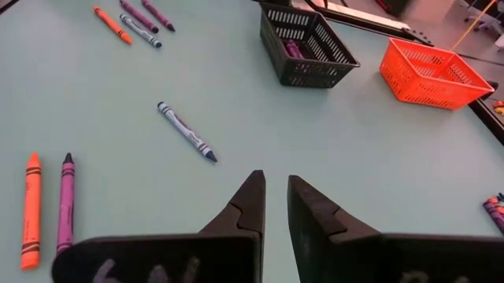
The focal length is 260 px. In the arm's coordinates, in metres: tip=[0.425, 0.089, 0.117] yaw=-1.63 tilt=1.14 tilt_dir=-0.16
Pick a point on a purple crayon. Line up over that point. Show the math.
Purple crayon: at (135, 12)
Where the gripper would land: (236, 268)
Offset right in the picture ≈ -0.172 m
Offset up in the picture ≈ 0.325 m
Picture right, in the arm's axes = (cos(yaw), sin(yaw)) = (cos(-1.63), sin(-1.63)) = (-0.059, -0.998)
Picture up, in the arm's axes = (-sin(yaw), cos(yaw)) = (0.998, -0.059)
Move = offset right × picture right + offset up × picture up = -0.172 × (-0.059, -0.998) + 0.325 × (0.998, -0.059) = (0.334, 0.152) m
New position = tip + move = (0.425, 0.089) + (0.334, 0.152) = (0.759, 0.241) m
Distance to move = √(0.334² + 0.152²) = 0.367 m
Lined up already (within 0.02 m)? 0.367 ≥ 0.02, so no
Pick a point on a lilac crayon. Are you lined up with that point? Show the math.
Lilac crayon: at (163, 20)
Where the gripper would land: (236, 268)
Offset right in the picture ≈ -0.133 m
Offset up in the picture ≈ 0.326 m
Picture right, in the arm's axes = (cos(yaw), sin(yaw)) = (cos(-1.63), sin(-1.63)) = (-0.059, -0.998)
Picture up, in the arm's axes = (-sin(yaw), cos(yaw)) = (0.998, -0.059)
Move = offset right × picture right + offset up × picture up = -0.133 × (-0.059, -0.998) + 0.326 × (0.998, -0.059) = (0.333, 0.114) m
New position = tip + move = (0.425, 0.089) + (0.333, 0.114) = (0.758, 0.203) m
Distance to move = √(0.333² + 0.114²) = 0.352 m
Lined up (within 0.02 m)? 0.352 ≥ 0.02, so no
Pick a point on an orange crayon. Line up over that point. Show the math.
Orange crayon: at (100, 12)
Where the gripper would land: (236, 268)
Offset right in the picture ≈ -0.208 m
Offset up in the picture ≈ 0.296 m
Picture right, in the arm's axes = (cos(yaw), sin(yaw)) = (cos(-1.63), sin(-1.63)) = (-0.059, -0.998)
Picture up, in the arm's axes = (-sin(yaw), cos(yaw)) = (0.998, -0.059)
Move = offset right × picture right + offset up × picture up = -0.208 × (-0.059, -0.998) + 0.296 × (0.998, -0.059) = (0.308, 0.190) m
New position = tip + move = (0.425, 0.089) + (0.308, 0.190) = (0.733, 0.279) m
Distance to move = √(0.308² + 0.190²) = 0.362 m
Lined up already (within 0.02 m)? 0.362 ≥ 0.02, so no
